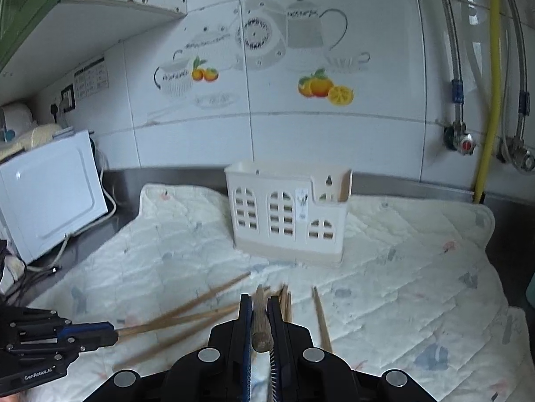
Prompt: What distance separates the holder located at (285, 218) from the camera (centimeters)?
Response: From the lens, the holder located at (285, 218) is about 41 centimetres away.

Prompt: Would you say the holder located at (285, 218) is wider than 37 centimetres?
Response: no

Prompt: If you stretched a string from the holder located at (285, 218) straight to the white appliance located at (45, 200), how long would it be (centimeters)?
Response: The distance of the holder located at (285, 218) from the white appliance located at (45, 200) is about 56 centimetres.

